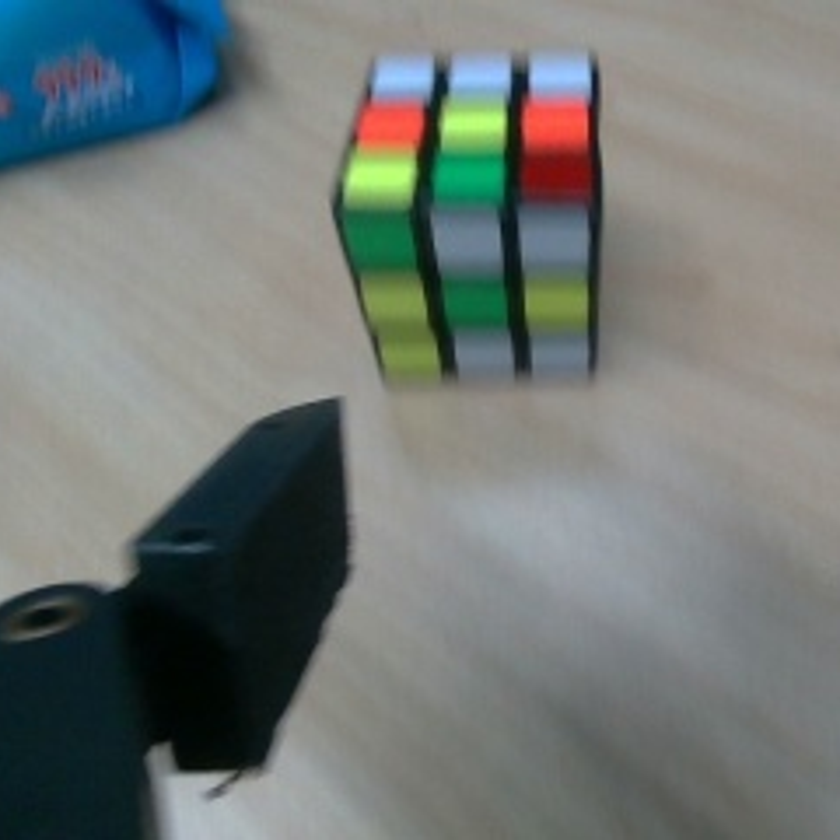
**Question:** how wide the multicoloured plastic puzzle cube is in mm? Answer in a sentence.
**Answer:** The true width of the multicoloured plastic puzzle cube is 53 mm.

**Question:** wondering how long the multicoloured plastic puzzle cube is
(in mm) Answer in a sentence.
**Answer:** The real-world length of the multicoloured plastic puzzle cube comes to approximately 77 mm.

